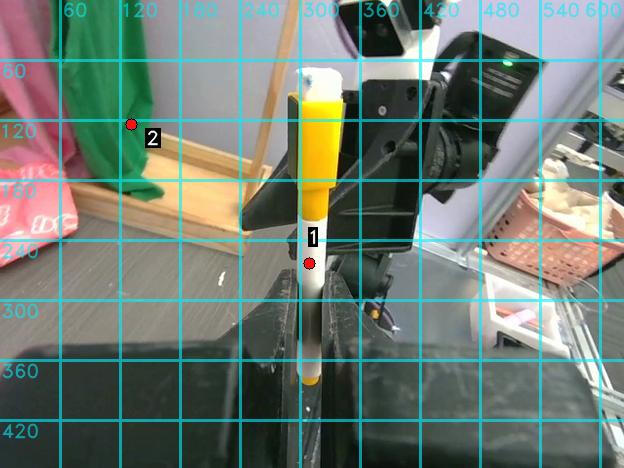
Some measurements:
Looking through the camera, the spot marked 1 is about 12.0 centimeters away.
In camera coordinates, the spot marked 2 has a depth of 76.4 centimeters.
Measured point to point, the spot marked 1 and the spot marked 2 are 77.6 centimeters apart.
